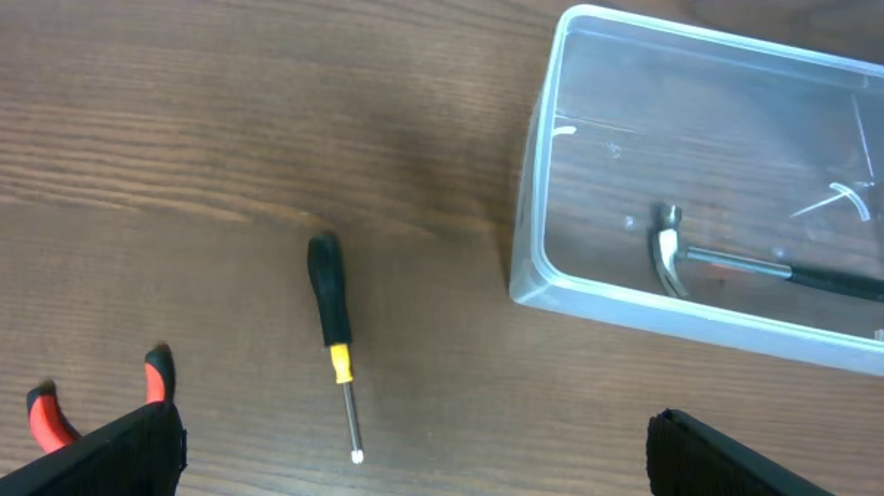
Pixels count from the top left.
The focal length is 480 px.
If this photo were mirrored horizontally, which would appear on the left, the hammer seen at column 833, row 281 or the screwdriver seen at column 323, row 256?

The hammer

To make space for a caption beside the hammer seen at column 833, row 281, away from the screwdriver seen at column 323, row 256, should the image be padded on the right or left edge?

Right

